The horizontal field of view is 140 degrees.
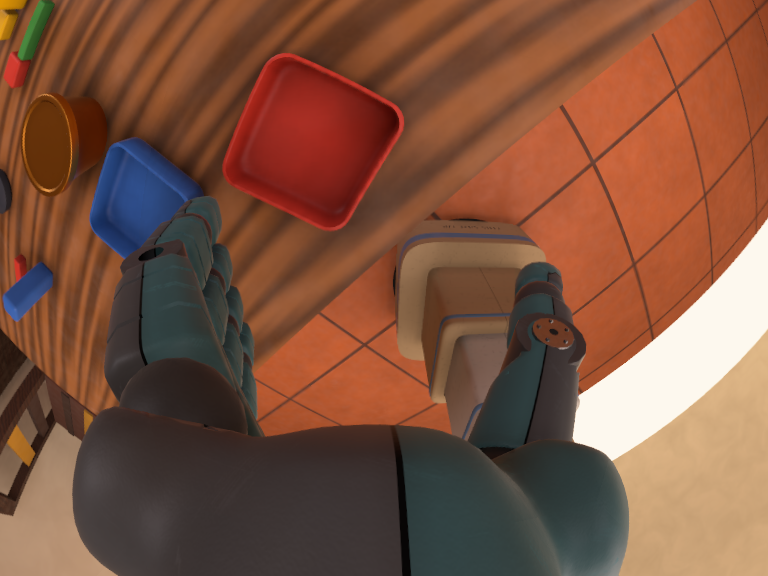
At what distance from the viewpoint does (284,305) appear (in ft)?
0.94

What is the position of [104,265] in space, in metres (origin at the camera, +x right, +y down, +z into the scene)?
(-0.311, -0.025, 0.252)

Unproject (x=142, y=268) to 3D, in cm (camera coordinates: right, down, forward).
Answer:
(-7.0, -0.6, 7.3)

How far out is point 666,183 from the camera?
96.3 cm

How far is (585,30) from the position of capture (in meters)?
0.15

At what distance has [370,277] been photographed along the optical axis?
1213mm

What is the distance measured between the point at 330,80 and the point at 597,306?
1.63m

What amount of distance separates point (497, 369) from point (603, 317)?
1.16m

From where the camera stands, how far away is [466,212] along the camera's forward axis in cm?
107.1

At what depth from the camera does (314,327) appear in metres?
1.35

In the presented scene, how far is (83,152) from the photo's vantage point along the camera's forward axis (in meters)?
0.15

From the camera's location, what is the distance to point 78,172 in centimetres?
16.2

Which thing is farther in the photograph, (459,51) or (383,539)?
(459,51)

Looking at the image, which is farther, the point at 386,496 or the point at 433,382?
the point at 433,382

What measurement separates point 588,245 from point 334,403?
151.5cm

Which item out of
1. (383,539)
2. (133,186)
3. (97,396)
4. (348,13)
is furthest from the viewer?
(97,396)

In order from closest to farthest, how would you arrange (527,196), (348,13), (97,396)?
(348,13) < (97,396) < (527,196)

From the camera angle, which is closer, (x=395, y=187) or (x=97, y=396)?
(x=395, y=187)

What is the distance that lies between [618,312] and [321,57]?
1800mm

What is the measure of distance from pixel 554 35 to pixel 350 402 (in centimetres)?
174.6

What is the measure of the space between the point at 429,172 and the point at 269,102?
0.420ft

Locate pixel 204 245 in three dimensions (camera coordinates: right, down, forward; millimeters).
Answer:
(-73, -17, 112)

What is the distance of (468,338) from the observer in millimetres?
748
